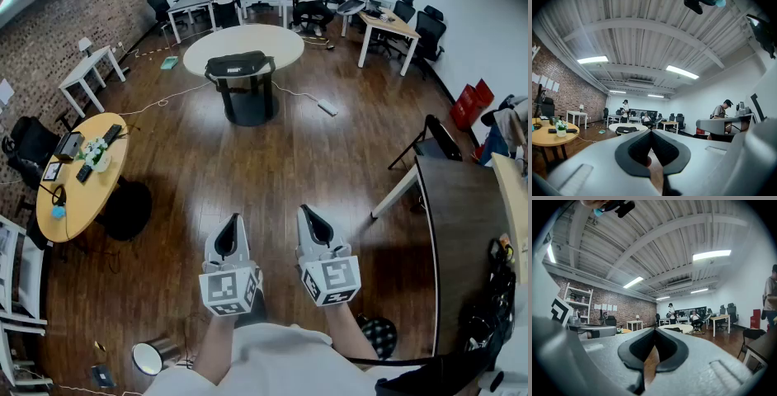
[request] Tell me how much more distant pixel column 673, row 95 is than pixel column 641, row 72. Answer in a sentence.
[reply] Pixel column 673, row 95 is more remote from the camera than pixel column 641, row 72 by 2.60 meters.
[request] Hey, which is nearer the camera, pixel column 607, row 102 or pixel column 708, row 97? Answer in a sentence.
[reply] In this photo, of pixel column 607, row 102 and pixel column 708, row 97, the one closer to the camera is pixel column 708, row 97.
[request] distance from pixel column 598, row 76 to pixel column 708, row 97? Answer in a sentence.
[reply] A string stretched from pixel column 598, row 76 to pixel column 708, row 97 would measure 5.85 meters.
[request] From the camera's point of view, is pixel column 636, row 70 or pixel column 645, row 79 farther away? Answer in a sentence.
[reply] As for pixel column 645, row 79 and pixel column 636, row 70, the farther away is pixel column 645, row 79.
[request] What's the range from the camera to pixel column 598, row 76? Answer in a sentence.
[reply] Measured from the camera, pixel column 598, row 76 is 2.85 meters away.
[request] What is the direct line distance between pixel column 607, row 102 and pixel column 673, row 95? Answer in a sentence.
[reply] The straight-line distance between pixel column 607, row 102 and pixel column 673, row 95 is 5.88 meters.
